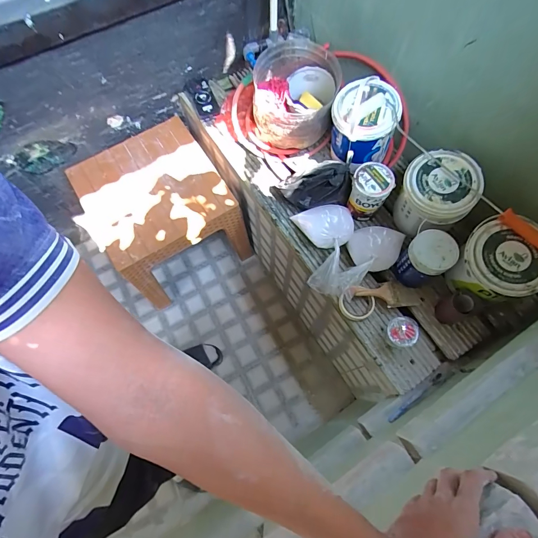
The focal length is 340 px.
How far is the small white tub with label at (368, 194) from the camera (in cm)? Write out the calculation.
Opposite edges: (367, 162), (366, 220)
True span ≈ 16.6 cm
Span in the image = √((367 − 366)² + (220 − 162)²) = 58 px
Depth = focal length × true span / span in the image = 340 × 16.6 / 58 = 97.3 cm
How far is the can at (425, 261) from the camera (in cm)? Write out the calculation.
Opposite edges: (401, 284), (450, 235)
True span ≈ 18.5 cm
Span in the image = √((450 − 401)² + (284 − 235)²) = 69 px
Depth = focal length × true span / span in the image = 340 × 18.5 / 69 = 91.2 cm
